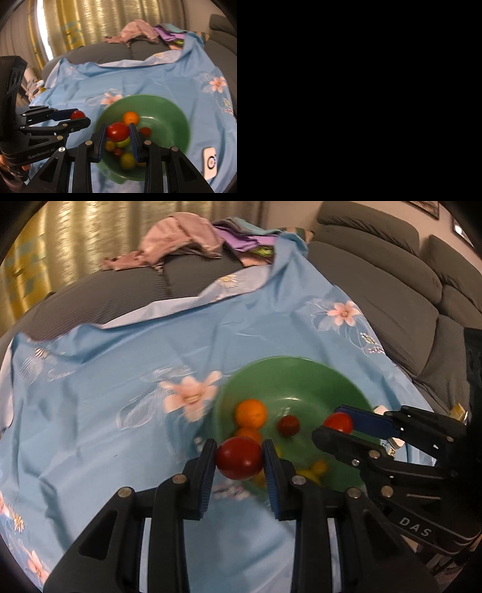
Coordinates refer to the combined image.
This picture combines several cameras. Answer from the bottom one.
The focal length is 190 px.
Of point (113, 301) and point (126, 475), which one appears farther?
point (113, 301)

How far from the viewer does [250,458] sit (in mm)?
103

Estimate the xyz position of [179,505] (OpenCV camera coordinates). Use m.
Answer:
(-0.026, 0.044, 0.063)

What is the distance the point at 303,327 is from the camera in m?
0.504

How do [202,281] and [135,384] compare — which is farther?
[202,281]

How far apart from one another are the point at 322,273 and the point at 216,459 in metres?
0.744

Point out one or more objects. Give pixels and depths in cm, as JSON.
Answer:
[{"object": "grey sofa", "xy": [376, 301], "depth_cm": 47.7}, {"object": "blue flowered sheet", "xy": [120, 382], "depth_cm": 30.3}, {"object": "red tomato", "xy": [239, 457], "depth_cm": 10.2}]

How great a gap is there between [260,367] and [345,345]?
372 mm

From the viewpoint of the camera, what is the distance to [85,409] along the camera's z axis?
9.70 inches

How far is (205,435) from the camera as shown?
0.221 meters

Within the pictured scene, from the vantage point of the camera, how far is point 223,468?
0.342 feet

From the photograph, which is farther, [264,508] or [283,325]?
[283,325]

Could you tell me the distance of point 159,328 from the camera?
42.8cm

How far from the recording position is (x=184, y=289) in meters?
0.454

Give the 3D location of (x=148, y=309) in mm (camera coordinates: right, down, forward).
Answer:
(-247, -236, 405)

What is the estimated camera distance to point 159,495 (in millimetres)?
63

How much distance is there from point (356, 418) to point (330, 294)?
607mm

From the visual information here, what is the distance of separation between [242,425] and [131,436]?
164mm
